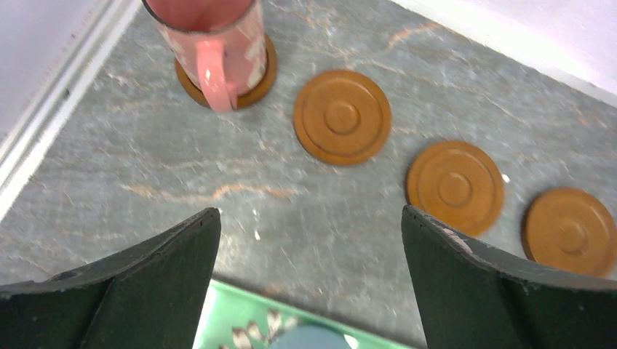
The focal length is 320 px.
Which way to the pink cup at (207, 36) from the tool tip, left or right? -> Left.
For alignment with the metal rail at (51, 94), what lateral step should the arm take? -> 10.8 in left.
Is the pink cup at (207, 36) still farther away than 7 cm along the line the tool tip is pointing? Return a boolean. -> True
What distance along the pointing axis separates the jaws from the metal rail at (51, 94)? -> Roughly 7.7 in.
